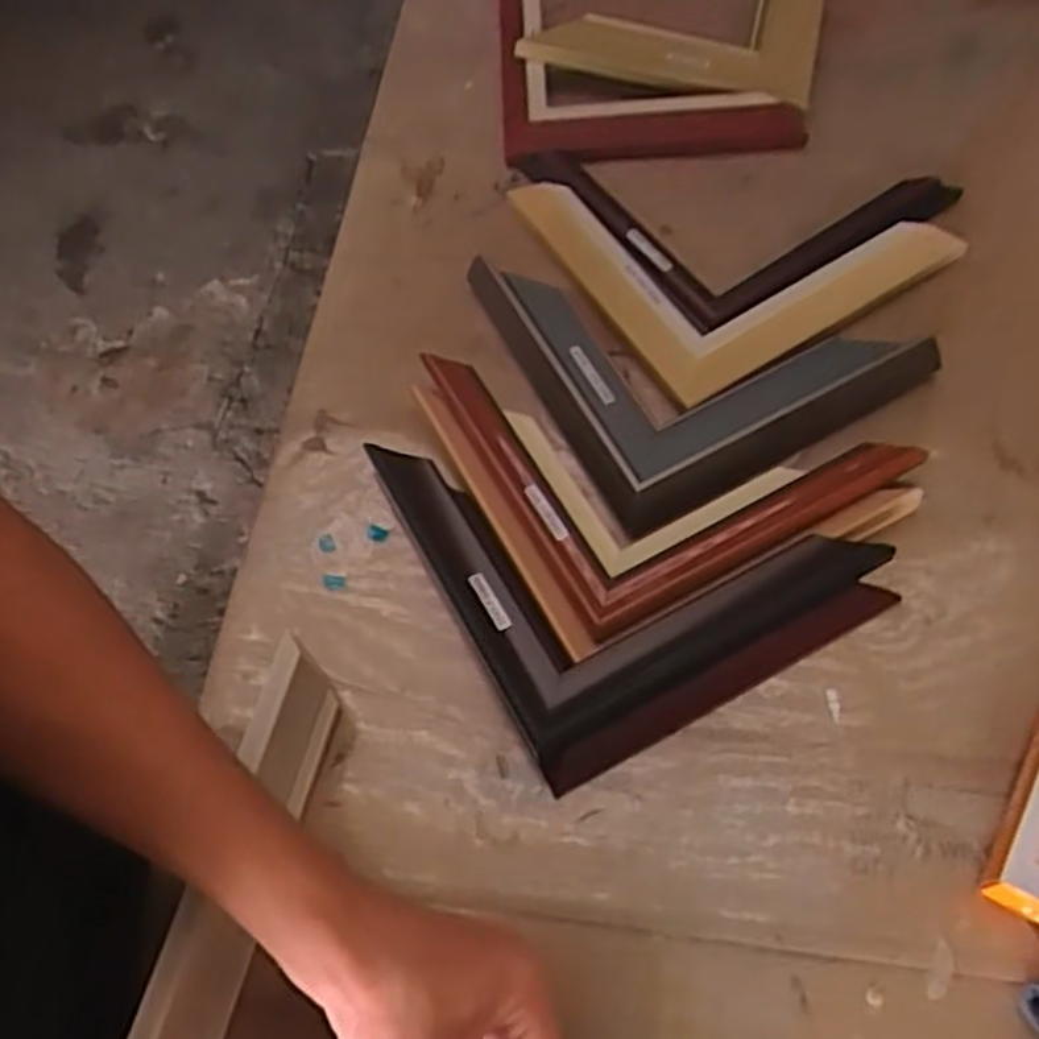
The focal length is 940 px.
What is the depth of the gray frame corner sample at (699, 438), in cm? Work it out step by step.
Opposite edges: (467, 280), (940, 365)
True size ~ 28.3 cm
Size in the image = sqrt((940 - 467)**2 + (365 - 280)**2) = 481 px
Distance = focal length * true size / size in the image = 940 * 28.3 / 481 = 55.3 cm
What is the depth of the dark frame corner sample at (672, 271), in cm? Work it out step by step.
Opposite edges: (516, 166), (962, 194)
True size ~ 27.2 cm
Size in the image = sqrt((962 - 516)**2 + (194 - 166)**2) = 447 px
Distance = focal length * true size / size in the image = 940 * 27.2 / 447 = 57.2 cm
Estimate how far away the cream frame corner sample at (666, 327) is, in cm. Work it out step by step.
Opposite edges: (508, 200), (966, 246)
True size ~ 28.5 cm
Size in the image = sqrt((966 - 508)**2 + (246 - 200)**2) = 460 px
Distance = focal length * true size / size in the image = 940 * 28.5 / 460 = 58.2 cm
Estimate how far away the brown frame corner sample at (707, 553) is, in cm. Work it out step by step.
Opposite edges: (414, 394), (919, 492)
True size ~ 28.5 cm
Size in the image = sqrt((919 - 414)**2 + (492 - 394)**2) = 514 px
Distance = focal length * true size / size in the image = 940 * 28.5 / 514 = 52.1 cm
